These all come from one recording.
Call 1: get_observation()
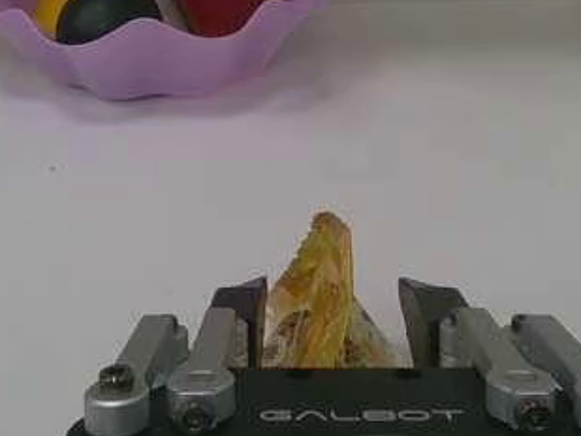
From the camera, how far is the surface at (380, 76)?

45.1 cm.

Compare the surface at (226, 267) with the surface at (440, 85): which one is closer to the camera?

The surface at (226, 267).

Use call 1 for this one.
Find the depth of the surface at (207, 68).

40.0 cm.

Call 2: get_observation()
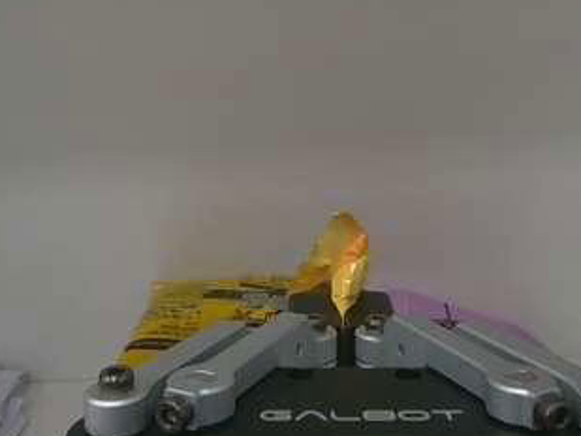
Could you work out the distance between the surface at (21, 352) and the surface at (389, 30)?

32.5 cm.

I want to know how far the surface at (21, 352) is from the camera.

51.1 cm.

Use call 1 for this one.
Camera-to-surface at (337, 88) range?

43.5 cm.

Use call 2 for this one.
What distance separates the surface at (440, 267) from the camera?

47.9 cm.

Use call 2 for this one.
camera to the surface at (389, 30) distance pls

42.9 cm.

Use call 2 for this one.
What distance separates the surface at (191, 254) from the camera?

48.5 cm.

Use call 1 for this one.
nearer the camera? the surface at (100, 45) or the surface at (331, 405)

The surface at (331, 405).

